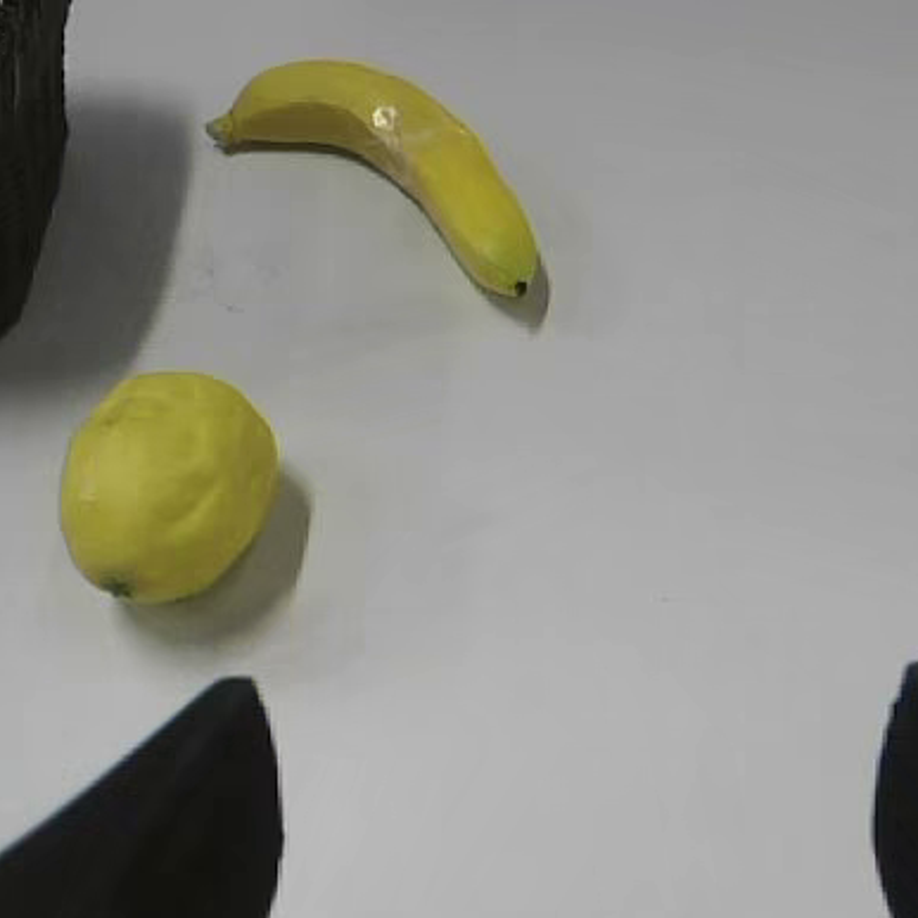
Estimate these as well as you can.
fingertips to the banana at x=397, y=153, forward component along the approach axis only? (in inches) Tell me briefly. 16.9 in or so.
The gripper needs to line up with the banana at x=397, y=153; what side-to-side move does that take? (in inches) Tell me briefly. Should be 2.9 in to the left.
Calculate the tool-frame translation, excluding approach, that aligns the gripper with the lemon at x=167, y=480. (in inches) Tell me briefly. It's 5.0 in to the left and 2.5 in down.
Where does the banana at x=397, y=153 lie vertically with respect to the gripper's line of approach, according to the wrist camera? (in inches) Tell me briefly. Moving 0.4 in up aligns it.
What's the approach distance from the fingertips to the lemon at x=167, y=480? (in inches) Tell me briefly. 9.5 in in the pointing direction.
